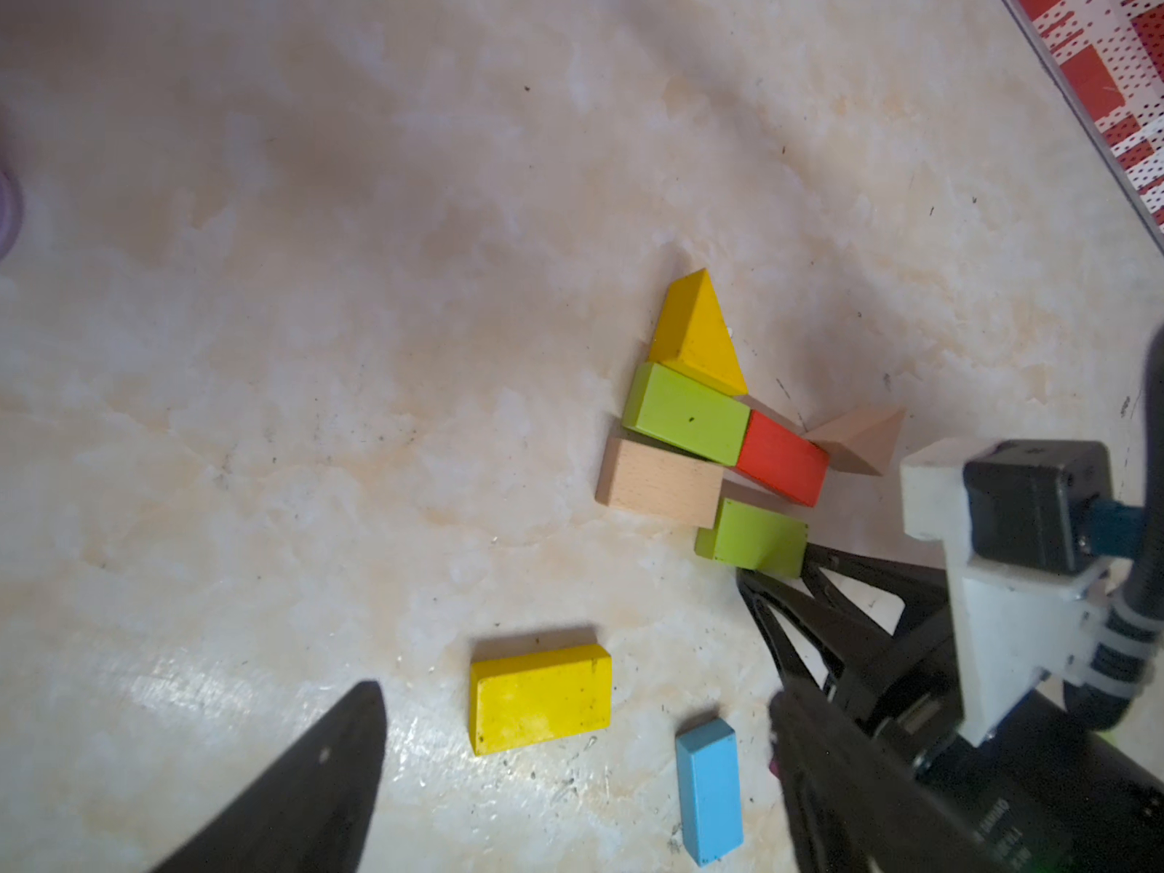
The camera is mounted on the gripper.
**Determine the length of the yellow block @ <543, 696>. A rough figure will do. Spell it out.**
Sixty-one millimetres

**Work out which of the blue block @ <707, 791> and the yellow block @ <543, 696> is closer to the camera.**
The yellow block

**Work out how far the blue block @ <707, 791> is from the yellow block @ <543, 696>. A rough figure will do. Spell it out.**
One hundred six millimetres

